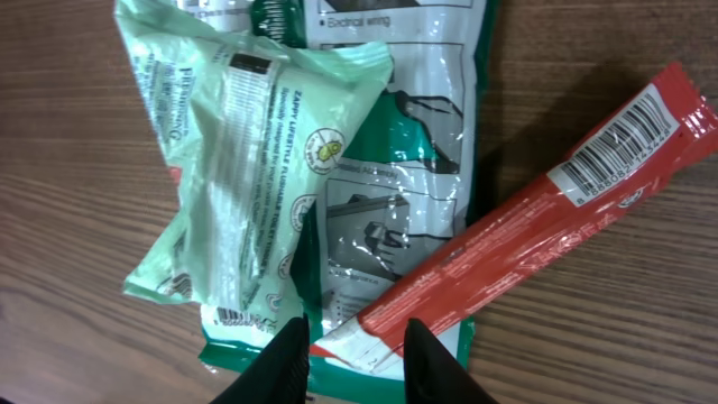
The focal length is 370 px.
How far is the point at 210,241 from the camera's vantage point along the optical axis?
111 mm

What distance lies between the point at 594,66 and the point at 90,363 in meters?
0.386

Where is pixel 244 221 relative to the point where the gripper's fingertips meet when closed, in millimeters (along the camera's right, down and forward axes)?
(-31, -29, 8)

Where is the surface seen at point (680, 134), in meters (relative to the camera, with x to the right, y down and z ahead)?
(0.086, -0.018, 0.096)

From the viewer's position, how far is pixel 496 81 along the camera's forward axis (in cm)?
11.4

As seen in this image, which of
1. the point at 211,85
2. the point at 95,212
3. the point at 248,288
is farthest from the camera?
the point at 95,212

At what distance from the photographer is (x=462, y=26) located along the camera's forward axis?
99 mm

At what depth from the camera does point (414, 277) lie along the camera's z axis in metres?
0.126

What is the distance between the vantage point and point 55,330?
0.295 metres

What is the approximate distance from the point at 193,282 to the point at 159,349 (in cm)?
16.3

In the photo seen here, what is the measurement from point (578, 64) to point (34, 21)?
0.767ft

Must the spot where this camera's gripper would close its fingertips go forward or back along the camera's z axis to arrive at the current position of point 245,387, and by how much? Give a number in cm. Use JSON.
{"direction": "back", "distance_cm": 3.5}

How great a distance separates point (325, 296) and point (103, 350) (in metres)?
0.230

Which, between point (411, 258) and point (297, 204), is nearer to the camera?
point (297, 204)

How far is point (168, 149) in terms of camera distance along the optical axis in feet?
0.333

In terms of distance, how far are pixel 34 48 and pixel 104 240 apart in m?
0.109

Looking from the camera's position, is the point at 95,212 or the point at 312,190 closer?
the point at 312,190

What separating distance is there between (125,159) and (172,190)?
3.1 centimetres

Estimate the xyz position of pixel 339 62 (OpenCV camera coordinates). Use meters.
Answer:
(-0.004, -0.038, 0.100)

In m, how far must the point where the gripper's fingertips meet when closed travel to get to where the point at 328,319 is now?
0.074

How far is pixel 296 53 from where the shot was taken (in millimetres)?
104

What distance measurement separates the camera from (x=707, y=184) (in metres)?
0.106

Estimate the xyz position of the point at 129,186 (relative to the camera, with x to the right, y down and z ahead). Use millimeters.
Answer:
(-121, -8, 194)

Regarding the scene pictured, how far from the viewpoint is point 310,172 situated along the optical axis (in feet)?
0.331

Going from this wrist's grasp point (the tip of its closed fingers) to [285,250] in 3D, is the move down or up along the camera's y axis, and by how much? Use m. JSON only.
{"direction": "up", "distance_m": 0.020}

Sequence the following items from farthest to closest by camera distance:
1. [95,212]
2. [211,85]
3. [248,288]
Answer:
[95,212]
[248,288]
[211,85]

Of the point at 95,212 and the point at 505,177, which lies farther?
the point at 95,212
